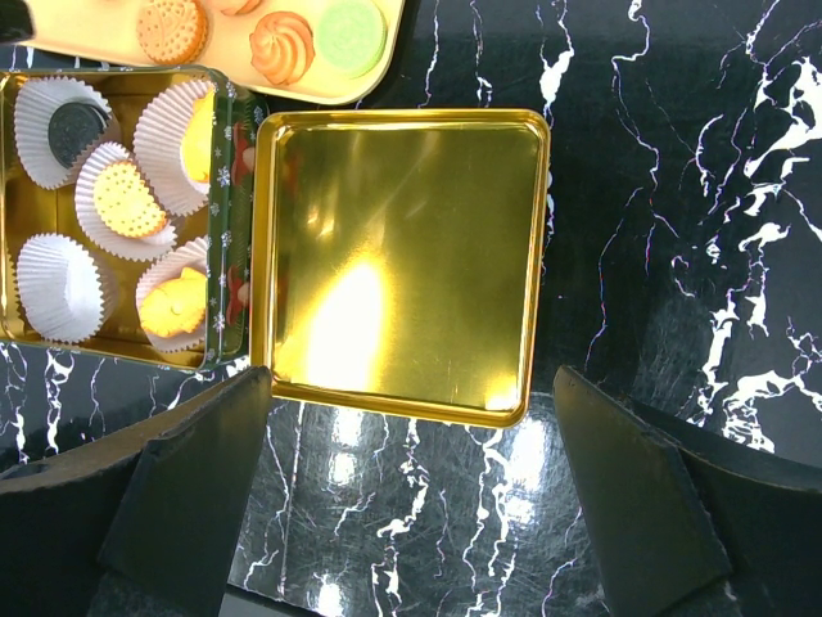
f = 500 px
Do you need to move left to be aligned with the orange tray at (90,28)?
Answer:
yes
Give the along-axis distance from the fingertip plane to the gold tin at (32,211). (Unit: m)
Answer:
approx. 0.191 m
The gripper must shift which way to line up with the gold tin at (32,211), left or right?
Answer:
left
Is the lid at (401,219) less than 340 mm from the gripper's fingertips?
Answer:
yes
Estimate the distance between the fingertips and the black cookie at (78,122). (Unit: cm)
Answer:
approx. 32.3 cm
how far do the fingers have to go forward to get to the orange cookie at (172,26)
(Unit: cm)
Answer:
approx. 25.8 cm
